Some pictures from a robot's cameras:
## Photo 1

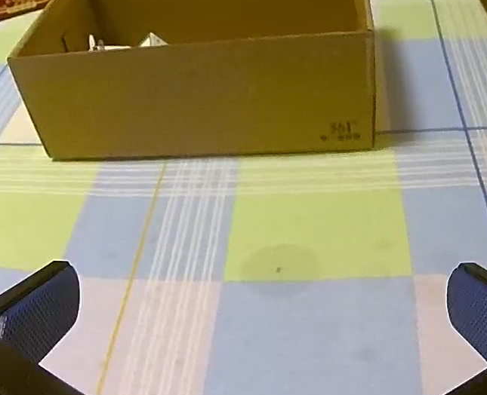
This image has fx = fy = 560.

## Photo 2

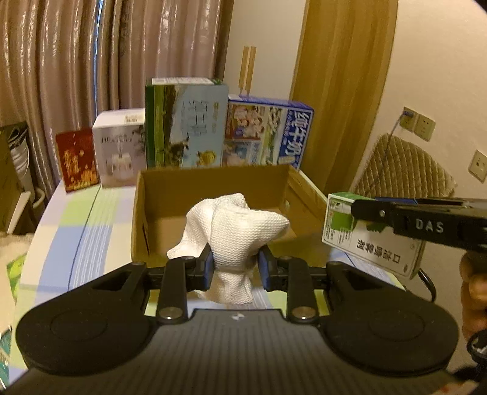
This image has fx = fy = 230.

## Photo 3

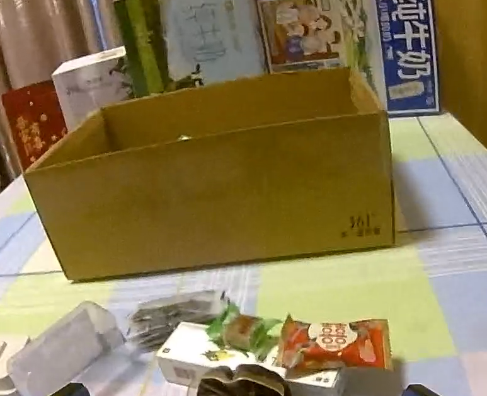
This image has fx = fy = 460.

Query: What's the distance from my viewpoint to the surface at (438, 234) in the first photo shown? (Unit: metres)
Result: About 0.449 m.
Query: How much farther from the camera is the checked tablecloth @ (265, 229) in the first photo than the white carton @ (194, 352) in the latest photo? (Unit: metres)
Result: 0.176 m.
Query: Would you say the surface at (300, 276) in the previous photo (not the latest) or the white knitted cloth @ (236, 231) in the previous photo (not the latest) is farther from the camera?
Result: The white knitted cloth @ (236, 231) in the previous photo (not the latest).
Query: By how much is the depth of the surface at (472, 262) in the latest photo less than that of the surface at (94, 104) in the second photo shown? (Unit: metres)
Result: 0.760 m.
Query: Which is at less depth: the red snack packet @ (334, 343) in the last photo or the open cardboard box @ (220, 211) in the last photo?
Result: The red snack packet.
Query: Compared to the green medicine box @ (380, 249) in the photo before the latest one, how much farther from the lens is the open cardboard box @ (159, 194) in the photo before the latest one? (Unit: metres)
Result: About 0.277 m.
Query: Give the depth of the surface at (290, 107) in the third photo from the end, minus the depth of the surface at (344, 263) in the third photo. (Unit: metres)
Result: 0.082 m.
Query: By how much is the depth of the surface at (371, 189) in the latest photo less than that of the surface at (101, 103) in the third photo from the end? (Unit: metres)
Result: 0.115 m.
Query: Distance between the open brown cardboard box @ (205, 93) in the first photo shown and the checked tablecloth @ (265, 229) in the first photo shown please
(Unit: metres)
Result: About 0.131 m.
